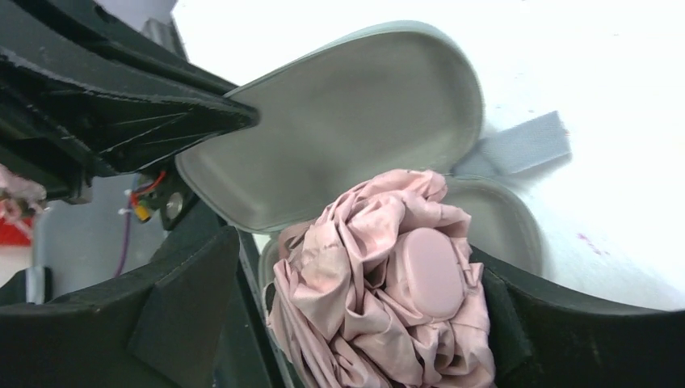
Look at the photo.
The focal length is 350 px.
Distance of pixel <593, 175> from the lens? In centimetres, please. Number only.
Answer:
16.6
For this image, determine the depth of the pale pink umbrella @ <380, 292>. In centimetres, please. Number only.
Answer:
9.1
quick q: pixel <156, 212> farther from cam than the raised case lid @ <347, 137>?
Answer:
yes
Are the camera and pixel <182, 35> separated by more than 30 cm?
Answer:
yes
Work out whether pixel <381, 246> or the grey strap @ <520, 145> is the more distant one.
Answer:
grey strap @ <520, 145>
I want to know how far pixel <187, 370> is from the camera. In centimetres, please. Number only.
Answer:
10.0
